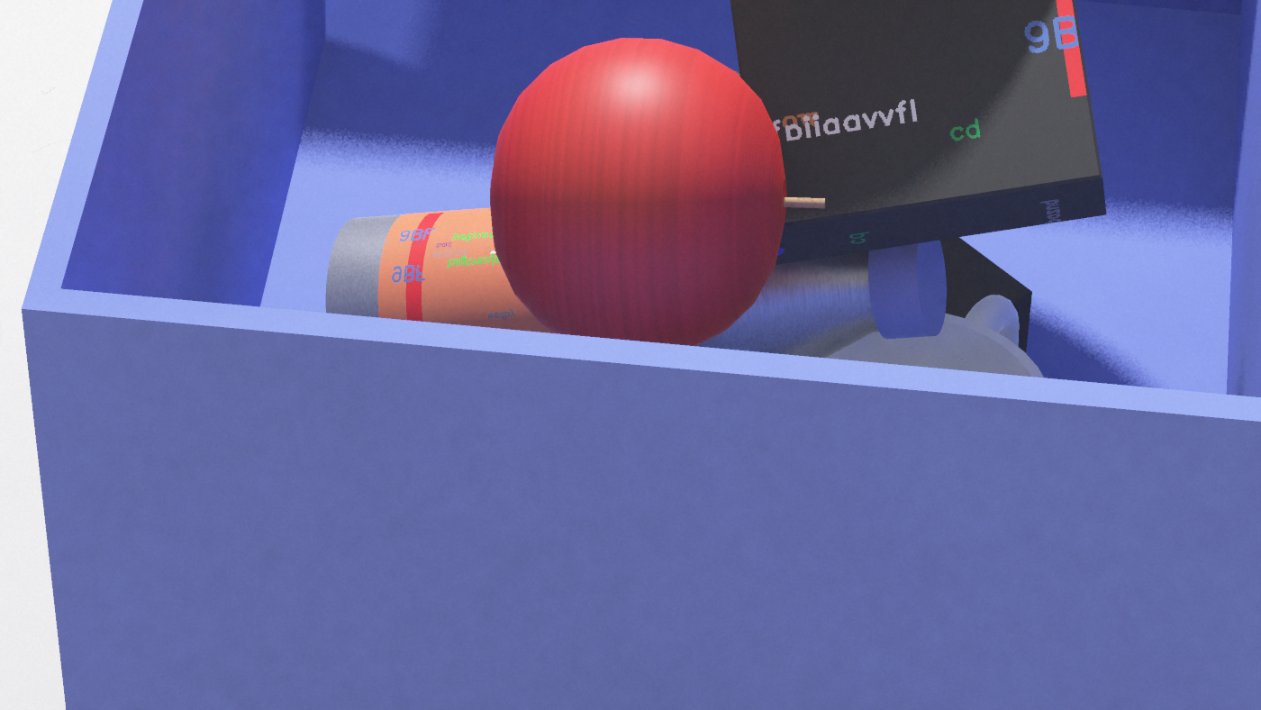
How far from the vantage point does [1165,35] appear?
1.48 metres

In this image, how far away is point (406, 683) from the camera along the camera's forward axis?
3.806 feet

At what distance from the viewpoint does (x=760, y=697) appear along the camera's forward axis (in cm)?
114.8

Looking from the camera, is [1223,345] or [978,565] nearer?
[978,565]

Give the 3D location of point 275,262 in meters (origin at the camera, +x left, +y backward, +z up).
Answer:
(0.106, -1.405, 0.028)

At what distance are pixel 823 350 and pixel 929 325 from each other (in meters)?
0.03

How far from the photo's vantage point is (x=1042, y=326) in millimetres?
1390

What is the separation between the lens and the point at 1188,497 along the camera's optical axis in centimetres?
108.2

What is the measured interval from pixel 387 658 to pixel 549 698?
0.135ft

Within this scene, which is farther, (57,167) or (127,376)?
(57,167)

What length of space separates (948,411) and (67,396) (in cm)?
20.6

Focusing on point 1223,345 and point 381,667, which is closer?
point 381,667

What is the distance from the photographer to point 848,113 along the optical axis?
1.20 m

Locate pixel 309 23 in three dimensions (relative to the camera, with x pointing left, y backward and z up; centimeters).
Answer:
(9.8, -143.9, 10.1)

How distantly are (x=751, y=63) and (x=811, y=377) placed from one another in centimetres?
16.1

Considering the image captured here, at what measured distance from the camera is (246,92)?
1330 millimetres

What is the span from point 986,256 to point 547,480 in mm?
338

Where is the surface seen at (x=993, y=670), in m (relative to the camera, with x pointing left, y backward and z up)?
(-0.087, -1.132, -0.076)

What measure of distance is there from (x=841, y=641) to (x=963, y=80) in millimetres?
159

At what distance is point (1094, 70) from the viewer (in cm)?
147.0

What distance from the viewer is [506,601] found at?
1134 millimetres
